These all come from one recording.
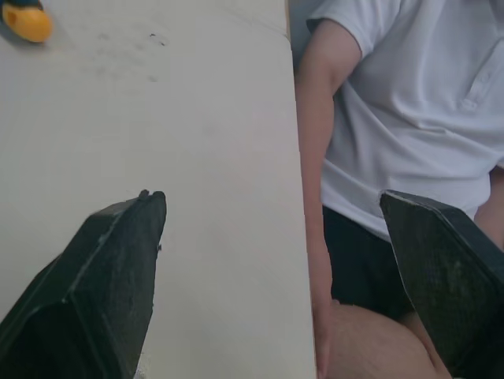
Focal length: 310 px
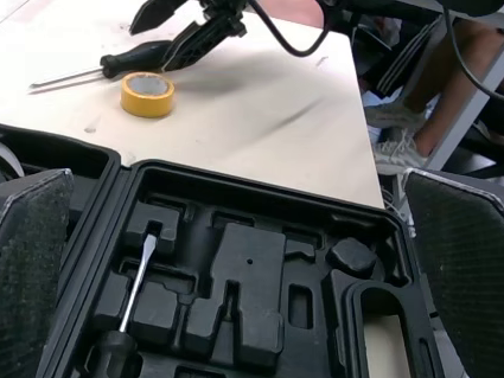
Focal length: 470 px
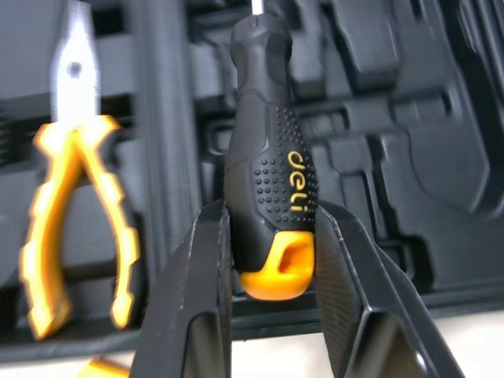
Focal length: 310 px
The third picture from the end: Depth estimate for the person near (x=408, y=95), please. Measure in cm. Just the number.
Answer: 50.4
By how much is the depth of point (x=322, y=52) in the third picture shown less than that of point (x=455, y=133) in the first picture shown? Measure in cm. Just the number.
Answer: 33.9
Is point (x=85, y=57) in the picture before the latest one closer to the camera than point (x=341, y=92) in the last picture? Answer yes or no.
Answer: no
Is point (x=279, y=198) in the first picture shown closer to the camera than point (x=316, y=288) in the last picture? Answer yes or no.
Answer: no
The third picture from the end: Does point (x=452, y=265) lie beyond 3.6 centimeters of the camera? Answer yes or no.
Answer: yes
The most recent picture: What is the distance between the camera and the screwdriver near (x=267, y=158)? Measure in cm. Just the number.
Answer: 8.9
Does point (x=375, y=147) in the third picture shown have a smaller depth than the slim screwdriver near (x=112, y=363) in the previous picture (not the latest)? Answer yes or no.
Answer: yes
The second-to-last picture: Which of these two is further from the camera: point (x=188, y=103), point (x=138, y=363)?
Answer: point (x=188, y=103)
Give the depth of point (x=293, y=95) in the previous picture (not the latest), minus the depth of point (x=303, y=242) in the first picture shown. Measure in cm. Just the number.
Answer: 26.3
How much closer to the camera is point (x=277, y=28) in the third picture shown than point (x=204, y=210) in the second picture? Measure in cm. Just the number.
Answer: 19.6
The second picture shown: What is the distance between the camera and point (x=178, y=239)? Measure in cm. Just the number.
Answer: 28.1
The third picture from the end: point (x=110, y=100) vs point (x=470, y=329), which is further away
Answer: point (x=110, y=100)
